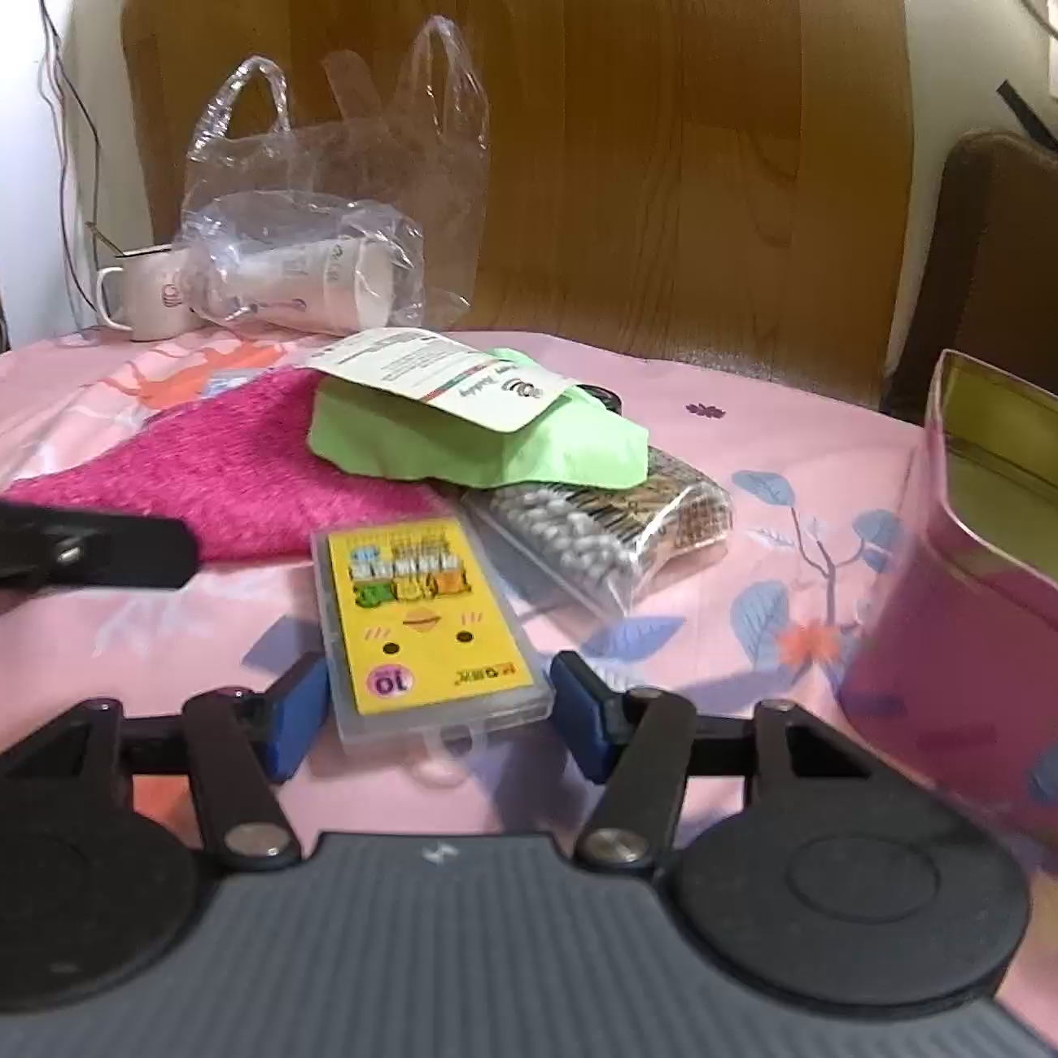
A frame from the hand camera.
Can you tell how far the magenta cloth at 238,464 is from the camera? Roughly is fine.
24 cm
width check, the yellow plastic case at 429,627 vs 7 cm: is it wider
No
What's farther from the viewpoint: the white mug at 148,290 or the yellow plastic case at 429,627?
The white mug
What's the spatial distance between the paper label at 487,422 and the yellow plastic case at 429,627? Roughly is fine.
9 cm
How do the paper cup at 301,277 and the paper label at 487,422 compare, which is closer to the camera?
The paper label
